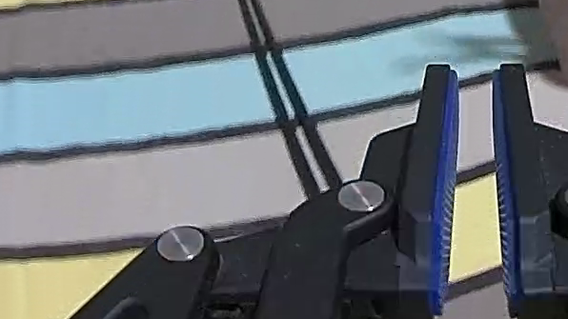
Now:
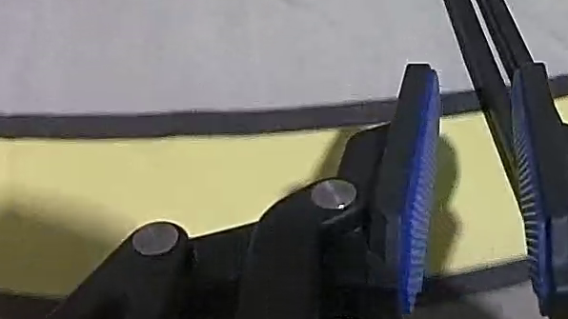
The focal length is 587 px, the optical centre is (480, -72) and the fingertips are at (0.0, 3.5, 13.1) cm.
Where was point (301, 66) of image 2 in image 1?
[200, 205]
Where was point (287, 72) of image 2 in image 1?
[191, 210]
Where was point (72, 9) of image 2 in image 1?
[51, 177]
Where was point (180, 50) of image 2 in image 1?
[122, 200]
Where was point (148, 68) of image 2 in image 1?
[103, 212]
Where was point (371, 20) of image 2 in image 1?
[242, 172]
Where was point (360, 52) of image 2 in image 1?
[237, 194]
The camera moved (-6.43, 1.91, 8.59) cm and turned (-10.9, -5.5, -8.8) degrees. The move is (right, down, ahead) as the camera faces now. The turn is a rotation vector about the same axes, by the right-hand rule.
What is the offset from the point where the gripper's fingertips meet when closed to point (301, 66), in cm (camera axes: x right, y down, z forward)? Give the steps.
Match in image 1: (200, 205)
Lens distortion: too large to triangulate
Depth ≈ 15.9 cm
Right of the camera ≈ -5.1 cm
Down from the camera ≈ 3.9 cm
From the fingertips = (right, down, depth) − fingertips = (-5.1, 3.9, 15.9) − (0.0, 3.5, 13.1) = (-5.1, 0.4, 2.8) cm
Is that point where the fingertips would close? no
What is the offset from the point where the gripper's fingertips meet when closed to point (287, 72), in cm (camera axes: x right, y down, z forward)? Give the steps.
Match in image 1: (191, 210)
Lens distortion: too large to triangulate
Depth ≈ 15.6 cm
Right of the camera ≈ -5.5 cm
Down from the camera ≈ 4.1 cm
From the fingertips = (right, down, depth) − fingertips = (-5.5, 4.1, 15.6) − (0.0, 3.5, 13.1) = (-5.5, 0.6, 2.5) cm
Is that point where the fingertips would close? no
